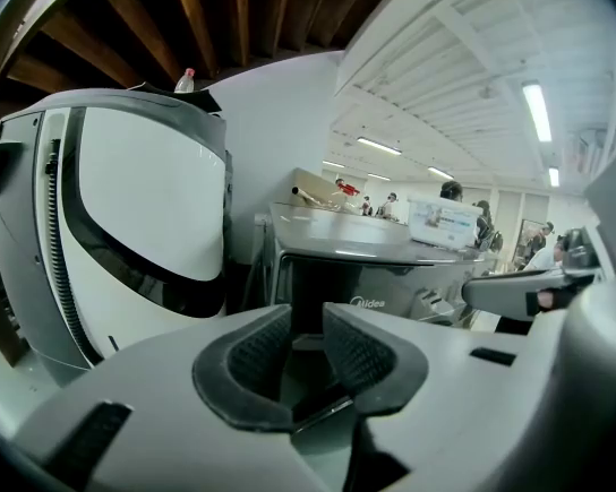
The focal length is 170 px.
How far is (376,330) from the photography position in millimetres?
74

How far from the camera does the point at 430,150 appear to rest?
3437mm

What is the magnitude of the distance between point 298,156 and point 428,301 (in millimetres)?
1606

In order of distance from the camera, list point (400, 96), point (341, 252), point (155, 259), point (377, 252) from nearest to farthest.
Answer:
point (341, 252), point (377, 252), point (155, 259), point (400, 96)

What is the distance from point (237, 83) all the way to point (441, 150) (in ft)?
15.432

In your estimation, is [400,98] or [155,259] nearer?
[155,259]

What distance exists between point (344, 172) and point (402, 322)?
5709 millimetres

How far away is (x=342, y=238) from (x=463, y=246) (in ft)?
0.929

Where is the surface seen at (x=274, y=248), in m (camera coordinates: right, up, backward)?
(-0.035, -0.003, -0.177)

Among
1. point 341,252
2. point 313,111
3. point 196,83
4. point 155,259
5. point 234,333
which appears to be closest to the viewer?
point 234,333

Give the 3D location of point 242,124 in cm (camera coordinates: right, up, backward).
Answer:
(-56.3, 102.0, -118.6)

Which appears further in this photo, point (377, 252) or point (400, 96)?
point (400, 96)

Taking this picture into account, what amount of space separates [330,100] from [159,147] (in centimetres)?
184.4

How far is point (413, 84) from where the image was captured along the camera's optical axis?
4.802ft

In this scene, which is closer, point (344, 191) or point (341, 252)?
point (341, 252)

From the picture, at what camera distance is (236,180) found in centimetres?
134.3

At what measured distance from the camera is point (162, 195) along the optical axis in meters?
0.231

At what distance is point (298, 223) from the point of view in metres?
0.268

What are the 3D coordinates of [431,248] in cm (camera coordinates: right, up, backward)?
(24.1, -1.0, -29.1)

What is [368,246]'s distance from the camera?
23.4 centimetres

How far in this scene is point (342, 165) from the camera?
4853 mm

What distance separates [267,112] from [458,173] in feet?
20.141

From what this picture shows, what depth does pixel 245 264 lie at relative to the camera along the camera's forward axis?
165.3cm
